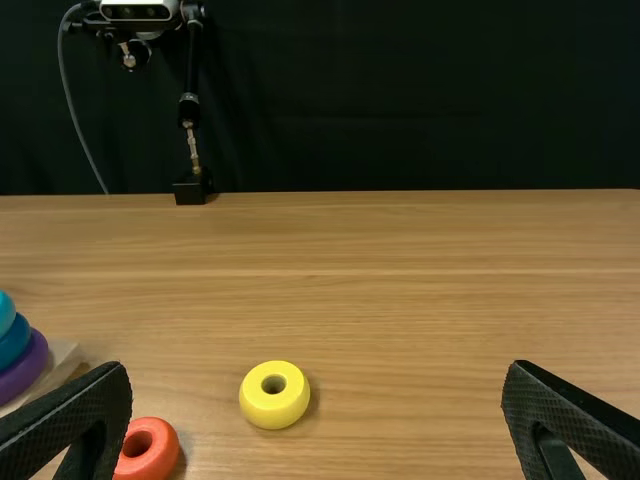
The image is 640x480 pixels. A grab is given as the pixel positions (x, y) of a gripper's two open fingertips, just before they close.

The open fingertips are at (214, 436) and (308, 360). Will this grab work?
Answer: Yes

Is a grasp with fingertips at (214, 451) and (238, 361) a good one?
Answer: No

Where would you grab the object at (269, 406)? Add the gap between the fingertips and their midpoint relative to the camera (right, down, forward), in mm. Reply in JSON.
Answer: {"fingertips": [[226, 411], [325, 393]], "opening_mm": 70, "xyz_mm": [-26, 114, 274]}

